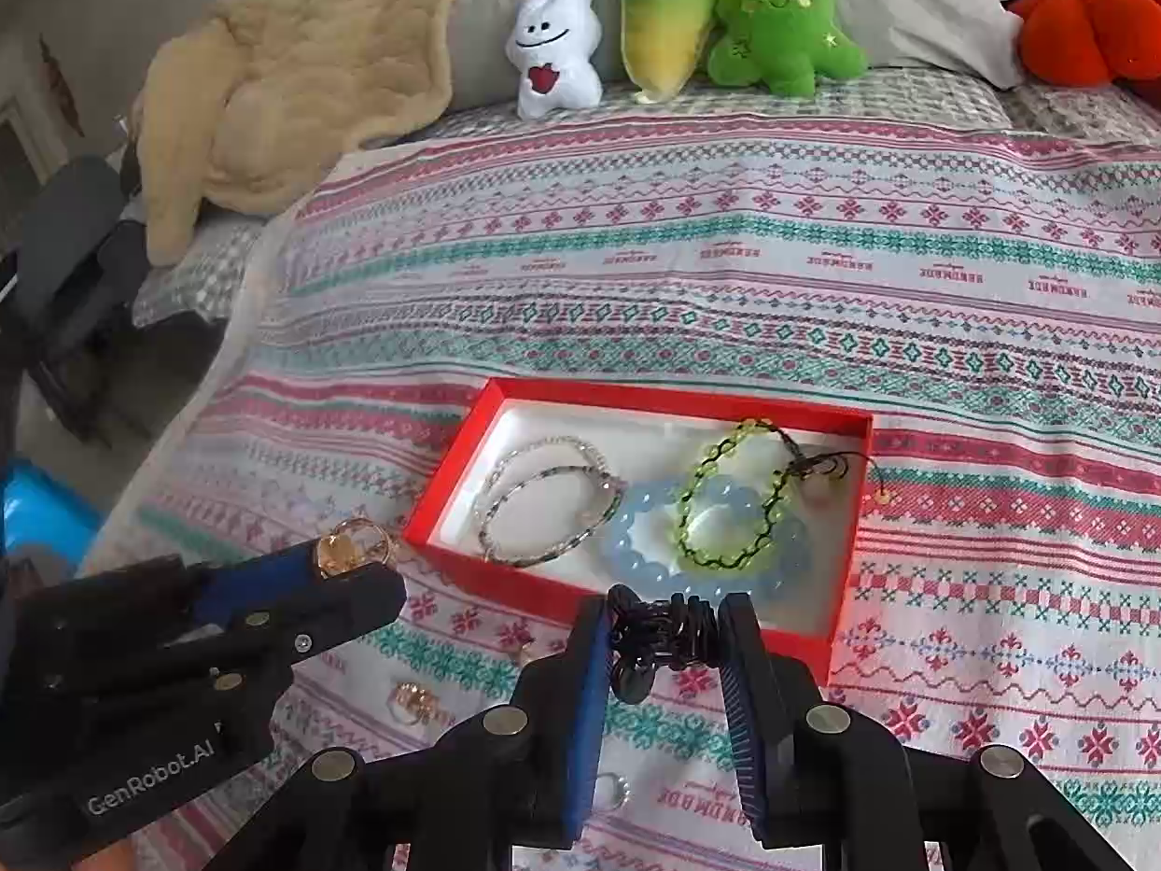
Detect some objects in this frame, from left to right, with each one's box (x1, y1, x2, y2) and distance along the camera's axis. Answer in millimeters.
- red box: [403, 378, 873, 684], 225 mm
- silver ring: [593, 771, 631, 813], 201 mm
- light blue bead bracelet: [596, 474, 811, 605], 221 mm

